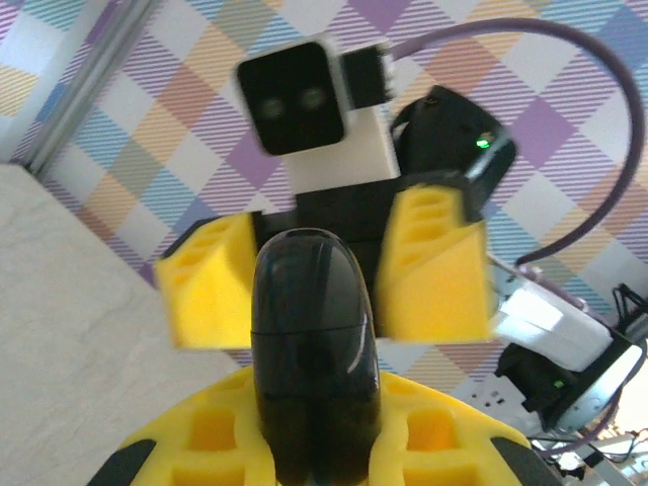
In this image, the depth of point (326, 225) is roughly 17.5 cm.
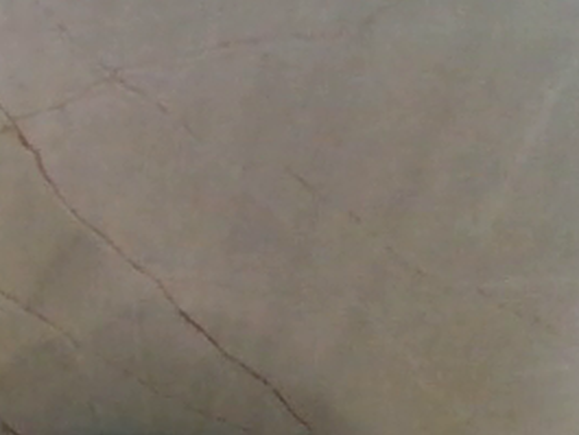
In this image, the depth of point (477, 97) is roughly 6.7 cm.
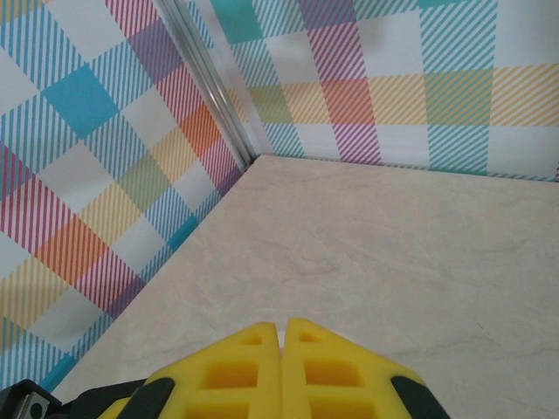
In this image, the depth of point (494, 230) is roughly 46.5 cm.
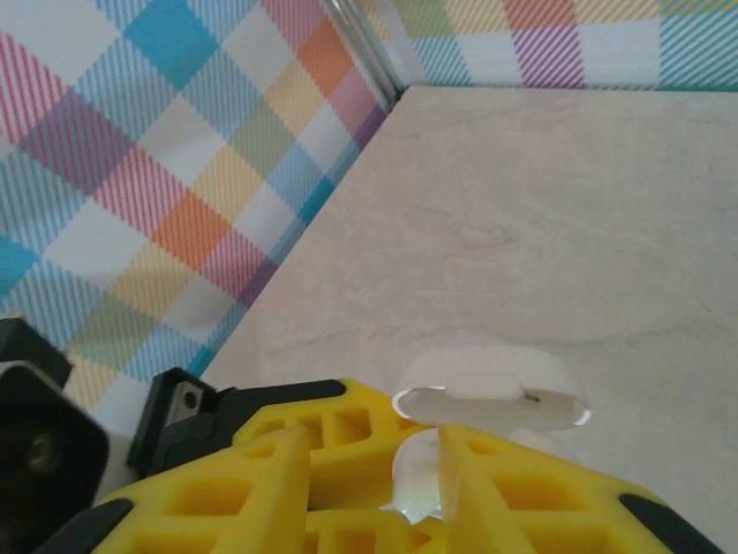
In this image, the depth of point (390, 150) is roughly 71.5 cm.
